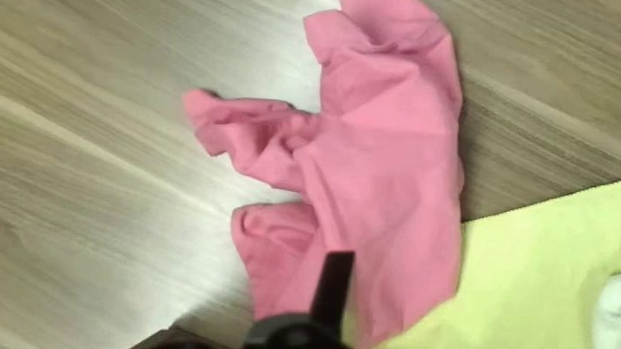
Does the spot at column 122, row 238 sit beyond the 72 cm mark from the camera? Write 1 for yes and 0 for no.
0

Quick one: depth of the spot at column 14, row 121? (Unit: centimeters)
51.8 cm.

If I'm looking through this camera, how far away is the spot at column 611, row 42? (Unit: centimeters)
42.6 cm.

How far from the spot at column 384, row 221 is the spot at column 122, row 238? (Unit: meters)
0.217 m.

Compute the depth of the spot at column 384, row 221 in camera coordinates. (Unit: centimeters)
39.7 cm.

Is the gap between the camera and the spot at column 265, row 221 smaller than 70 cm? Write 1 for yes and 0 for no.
1

